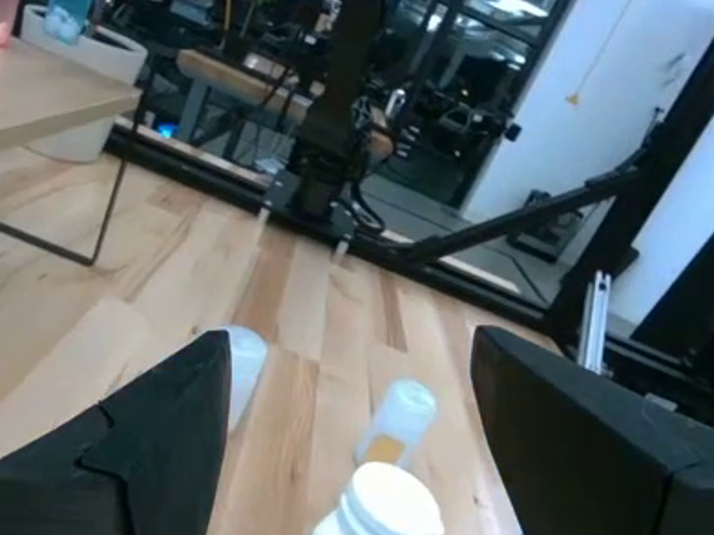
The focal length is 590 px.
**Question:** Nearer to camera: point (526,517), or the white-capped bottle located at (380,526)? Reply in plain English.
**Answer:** Point (526,517), I think.

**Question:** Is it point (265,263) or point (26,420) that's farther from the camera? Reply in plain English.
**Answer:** Point (265,263) is more distant.

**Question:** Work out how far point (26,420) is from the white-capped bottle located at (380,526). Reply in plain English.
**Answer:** Looks like 19.2cm.

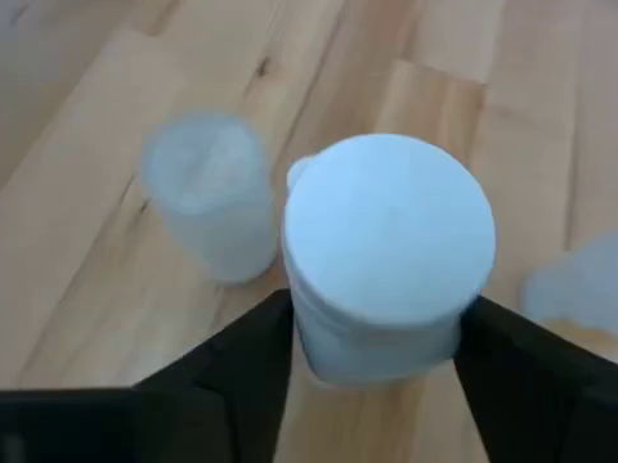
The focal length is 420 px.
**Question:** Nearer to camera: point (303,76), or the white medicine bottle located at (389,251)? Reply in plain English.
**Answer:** The white medicine bottle located at (389,251), I think.

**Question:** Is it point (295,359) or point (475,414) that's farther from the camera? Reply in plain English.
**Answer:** Point (295,359) is more distant.

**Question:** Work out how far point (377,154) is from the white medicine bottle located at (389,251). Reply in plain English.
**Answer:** Looks like 2.1cm.

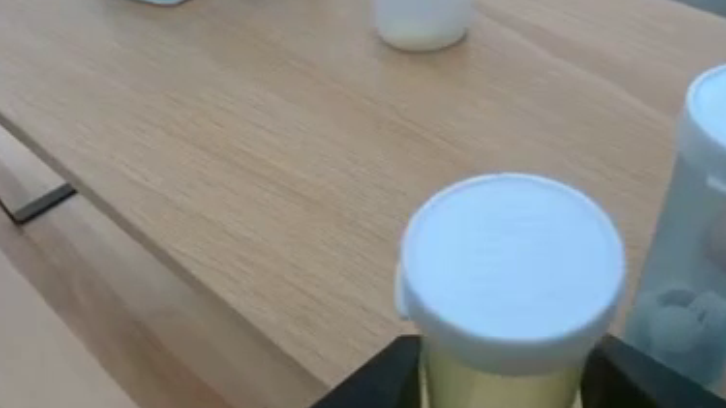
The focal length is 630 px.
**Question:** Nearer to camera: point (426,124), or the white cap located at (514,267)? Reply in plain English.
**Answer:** The white cap located at (514,267), I think.

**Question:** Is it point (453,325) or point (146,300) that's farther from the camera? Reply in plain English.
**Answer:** Point (146,300) is more distant.

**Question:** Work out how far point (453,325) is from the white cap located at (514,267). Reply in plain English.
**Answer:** Looks like 1.2cm.

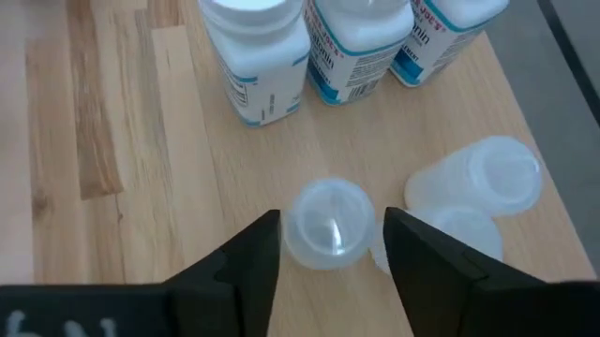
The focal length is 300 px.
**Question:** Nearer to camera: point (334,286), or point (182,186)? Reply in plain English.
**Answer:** Point (334,286), I think.

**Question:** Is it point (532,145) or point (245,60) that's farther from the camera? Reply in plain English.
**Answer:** Point (532,145) is more distant.

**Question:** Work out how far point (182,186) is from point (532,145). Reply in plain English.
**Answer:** Looks like 29.2cm.

